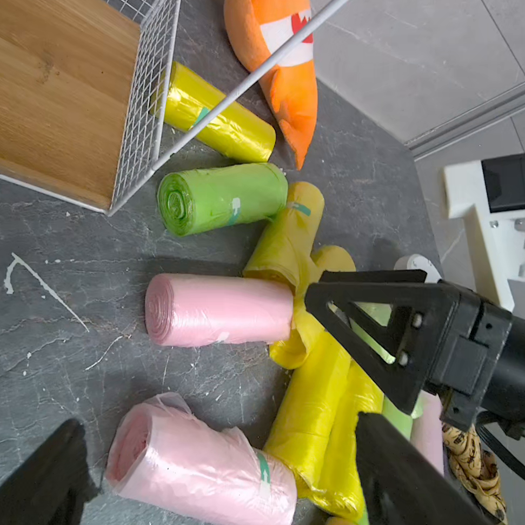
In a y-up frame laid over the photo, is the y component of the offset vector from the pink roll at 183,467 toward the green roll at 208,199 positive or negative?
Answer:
positive
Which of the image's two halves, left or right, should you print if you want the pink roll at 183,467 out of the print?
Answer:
right
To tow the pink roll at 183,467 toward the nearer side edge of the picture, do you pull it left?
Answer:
yes
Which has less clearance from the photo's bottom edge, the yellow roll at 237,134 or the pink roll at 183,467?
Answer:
the pink roll
